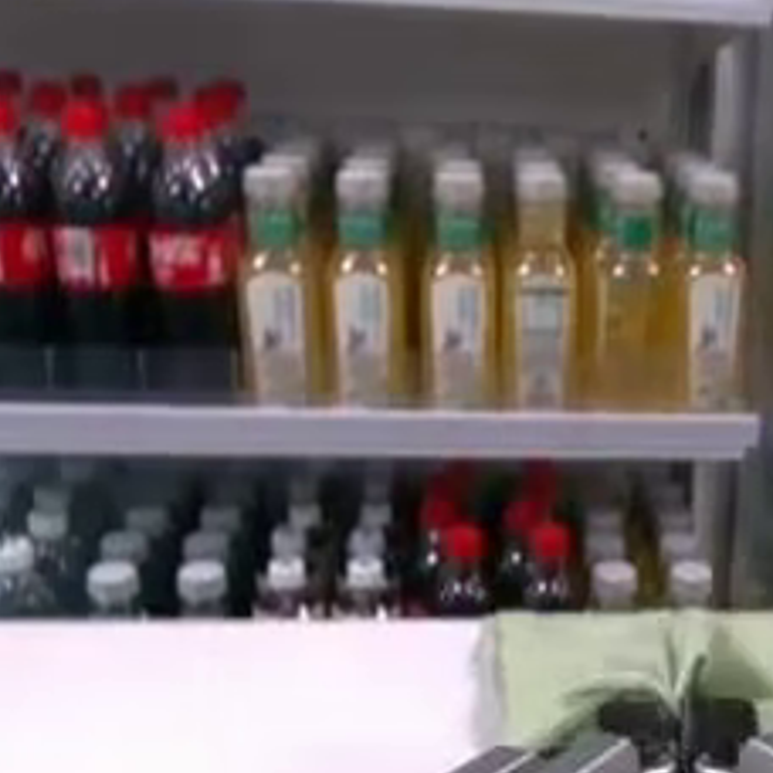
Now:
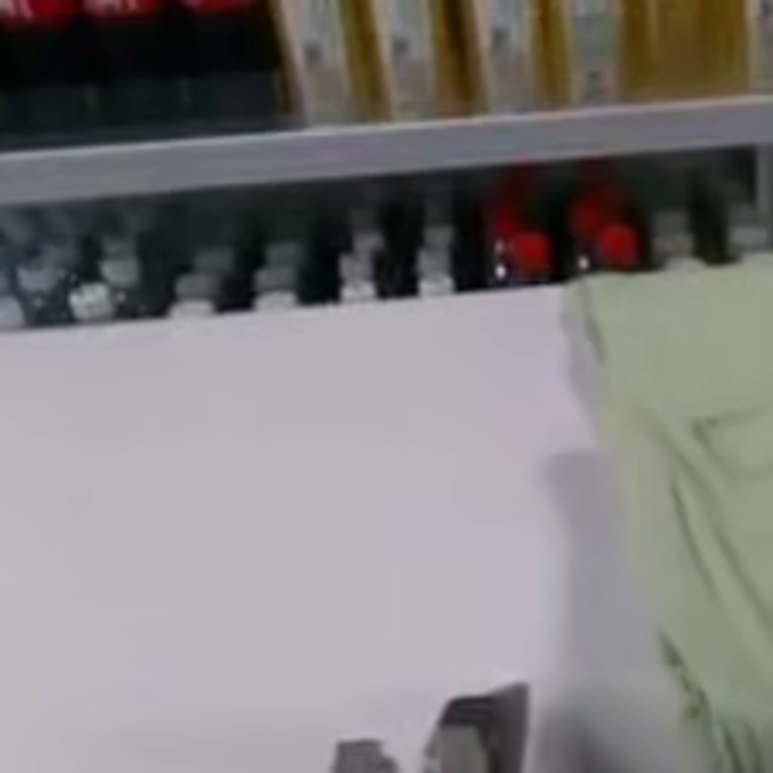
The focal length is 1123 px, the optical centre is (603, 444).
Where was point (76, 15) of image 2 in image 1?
[48, 283]
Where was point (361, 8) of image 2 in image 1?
[323, 302]
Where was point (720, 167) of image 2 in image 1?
[657, 473]
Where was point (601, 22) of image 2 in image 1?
[551, 334]
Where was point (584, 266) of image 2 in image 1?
[517, 560]
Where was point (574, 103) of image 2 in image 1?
[520, 405]
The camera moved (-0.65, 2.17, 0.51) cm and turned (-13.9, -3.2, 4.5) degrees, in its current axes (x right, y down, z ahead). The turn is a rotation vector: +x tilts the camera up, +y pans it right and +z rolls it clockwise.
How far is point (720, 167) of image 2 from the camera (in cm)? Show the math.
Same point in image 1: (657, 473)
Lens distortion: small
Corrected for the turn = (657, 473) rotated by (13.9, 3.2, -4.5) degrees = (714, 189)
Disparity in y = 189 - 167 = 22 px
Pixels from centre = 189 - 444 = -255 px
Depth = (focal length * move down - pixels from centre * move ahead) / disparity = (1123 * 2.17 - (-255) * 0.51) / 22 = (2436.91 - (-130.05)) / 22 = 2566.96 / 22 = 116.7 cm
